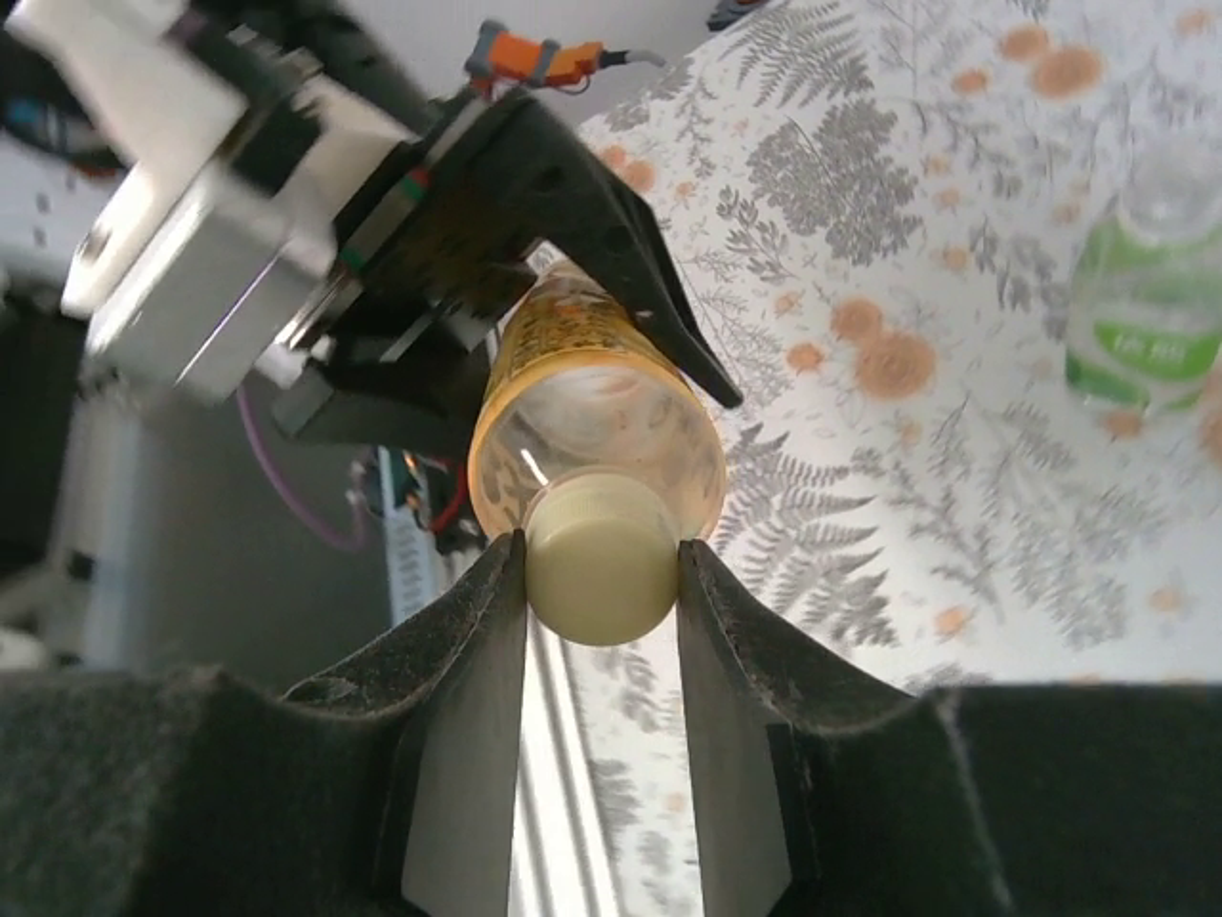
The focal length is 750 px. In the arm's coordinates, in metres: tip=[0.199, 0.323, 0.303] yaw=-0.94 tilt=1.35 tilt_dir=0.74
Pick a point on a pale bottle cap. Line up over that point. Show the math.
Pale bottle cap: pixel (600, 554)
Spot straight below the gripper: (605, 552)
Offset right in the image ≈ 0.004 m
Offset up in the image ≈ -0.004 m
Image right, in the arm's axes = (cos(yaw), sin(yaw)) = (cos(-0.94), sin(-0.94)) = (0.590, -0.808)
Image up, in the arm's axes = (-sin(yaw), cos(yaw)) = (0.808, 0.590)
Move = offset right · image right + offset up · image up = 0.004 · (0.590, -0.808) + (-0.004) · (0.808, 0.590) = (-0.001, -0.006) m
New position = tip + move = (0.199, 0.323) + (-0.001, -0.006) = (0.198, 0.317) m
Length of the move = √((-0.001)² + (-0.006)²) = 0.006 m
Lined up already (within 0.02 m)? 0.006 < 0.02, so yes
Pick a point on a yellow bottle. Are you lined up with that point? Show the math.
Yellow bottle: pixel (592, 402)
Spot straight below the gripper: (605, 552)
Offset right in the image ≈ -0.005 m
Offset up in the image ≈ 0.037 m
Image right, in the arm's axes = (cos(yaw), sin(yaw)) = (cos(-0.94), sin(-0.94)) = (0.590, -0.808)
Image up, in the arm's axes = (-sin(yaw), cos(yaw)) = (0.808, 0.590)
Move = offset right · image right + offset up · image up = -0.005 · (0.590, -0.808) + 0.037 · (0.808, 0.590) = (0.027, 0.026) m
New position = tip + move = (0.199, 0.323) + (0.027, 0.026) = (0.226, 0.349) m
Length of the move = √(0.027² + 0.026²) = 0.037 m
Lined up (within 0.02 m)? 0.037 ≥ 0.02, so no
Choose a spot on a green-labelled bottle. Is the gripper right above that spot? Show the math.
Green-labelled bottle: pixel (1146, 285)
Spot straight below the gripper: (605, 552)
Offset right in the image ≈ 0.148 m
Offset up in the image ≈ 0.138 m
Image right, in the arm's axes = (cos(yaw), sin(yaw)) = (cos(-0.94), sin(-0.94)) = (0.590, -0.808)
Image up, in the arm's axes = (-sin(yaw), cos(yaw)) = (0.808, 0.590)
Move = offset right · image right + offset up · image up = 0.148 · (0.590, -0.808) + 0.138 · (0.808, 0.590) = (0.199, -0.038) m
New position = tip + move = (0.199, 0.323) + (0.199, -0.038) = (0.398, 0.285) m
Length of the move = √(0.199² + (-0.038)²) = 0.203 m
Lined up (within 0.02 m)? 0.203 ≥ 0.02, so no
